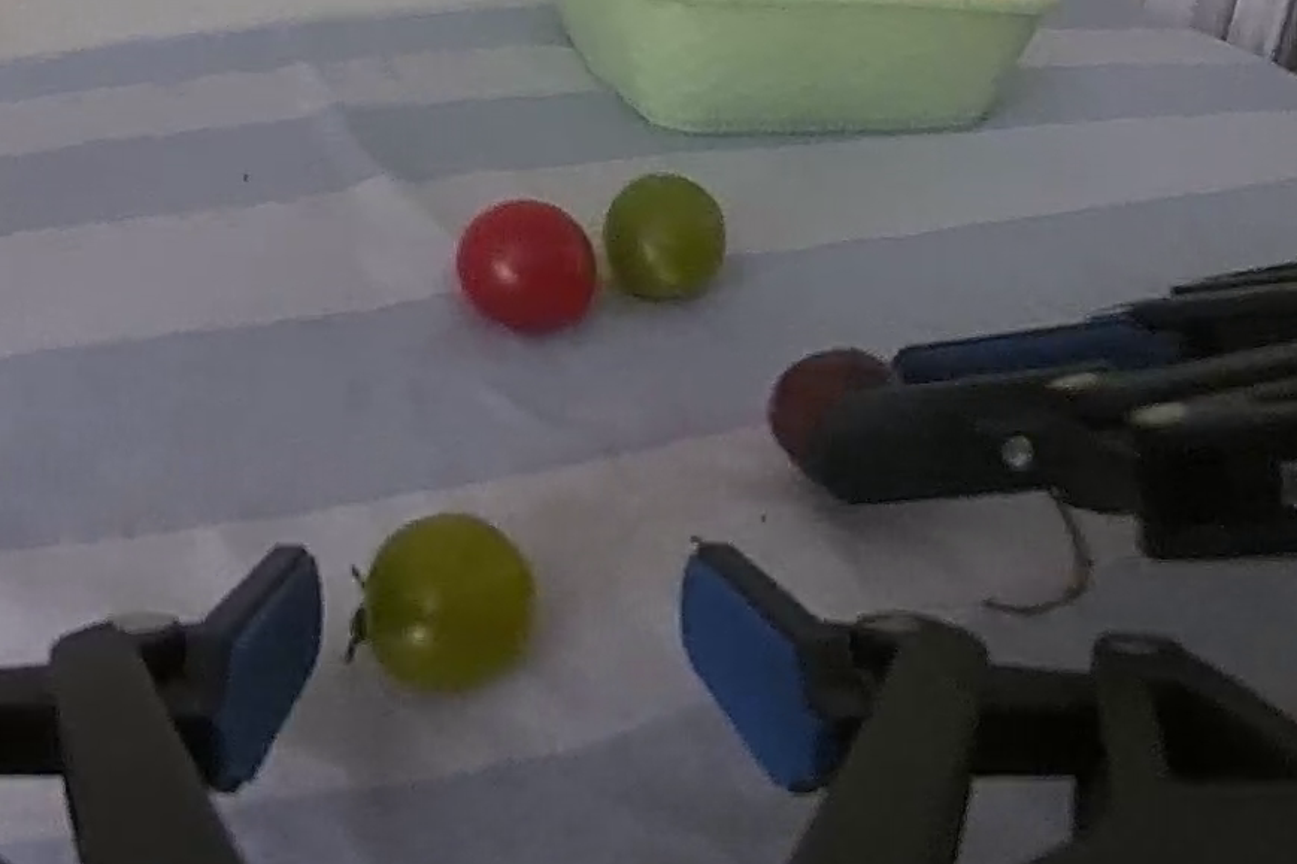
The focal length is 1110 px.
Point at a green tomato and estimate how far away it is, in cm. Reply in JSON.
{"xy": [454, 602], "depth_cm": 15.6}
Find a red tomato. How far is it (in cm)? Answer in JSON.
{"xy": [524, 266], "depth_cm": 23.5}
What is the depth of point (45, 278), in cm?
25.7
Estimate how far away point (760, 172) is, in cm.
32.5
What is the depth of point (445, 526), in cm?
16.5
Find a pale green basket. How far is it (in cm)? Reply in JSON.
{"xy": [790, 72], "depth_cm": 33.4}
